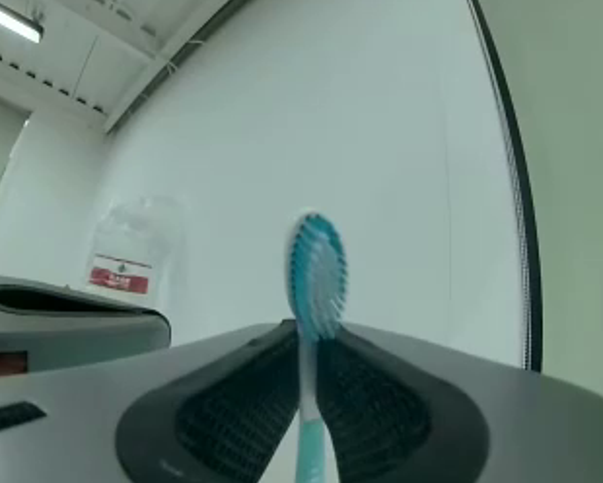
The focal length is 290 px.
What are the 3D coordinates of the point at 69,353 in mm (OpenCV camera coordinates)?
(-89, 48, 98)

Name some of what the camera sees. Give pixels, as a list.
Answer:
- toothbrush [308,365]

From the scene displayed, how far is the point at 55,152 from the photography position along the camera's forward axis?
2.84 metres

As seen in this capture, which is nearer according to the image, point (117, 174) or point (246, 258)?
point (246, 258)

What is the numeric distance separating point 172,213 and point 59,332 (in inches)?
40.06

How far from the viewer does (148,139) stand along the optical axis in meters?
1.80

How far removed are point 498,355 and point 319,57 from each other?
0.83m

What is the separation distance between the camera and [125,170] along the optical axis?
2.00 m

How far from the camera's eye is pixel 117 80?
7.932ft

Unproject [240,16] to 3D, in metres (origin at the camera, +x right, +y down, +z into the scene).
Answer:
(-0.373, -1.290, 1.373)

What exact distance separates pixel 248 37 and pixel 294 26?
39.6cm

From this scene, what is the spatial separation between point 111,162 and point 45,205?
1.10m

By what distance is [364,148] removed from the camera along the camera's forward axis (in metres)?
0.57

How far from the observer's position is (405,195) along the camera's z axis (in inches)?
19.18

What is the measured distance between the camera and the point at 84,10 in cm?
143.8

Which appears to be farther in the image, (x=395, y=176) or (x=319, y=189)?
(x=319, y=189)

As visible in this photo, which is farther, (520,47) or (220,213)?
(220,213)

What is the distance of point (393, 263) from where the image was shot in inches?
18.72
